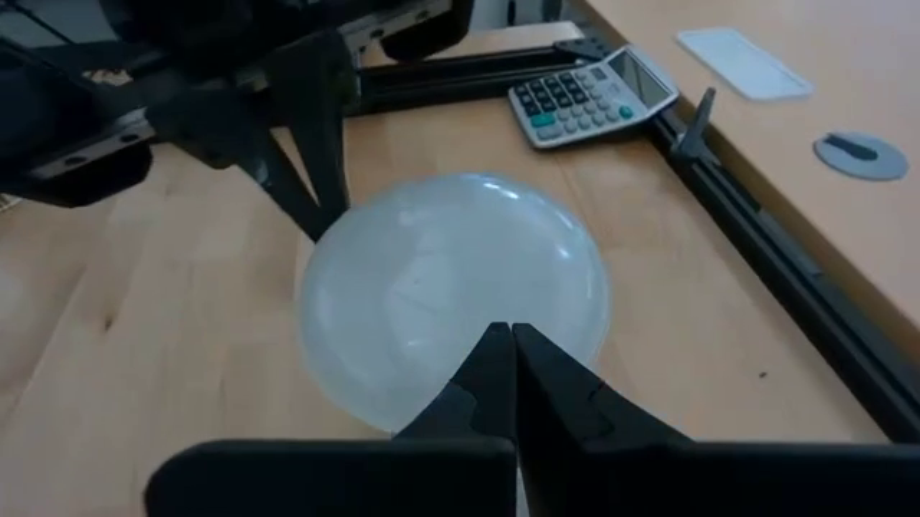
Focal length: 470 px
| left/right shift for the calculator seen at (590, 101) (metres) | right 0.114 |
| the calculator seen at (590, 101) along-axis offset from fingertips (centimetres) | 39.8 |
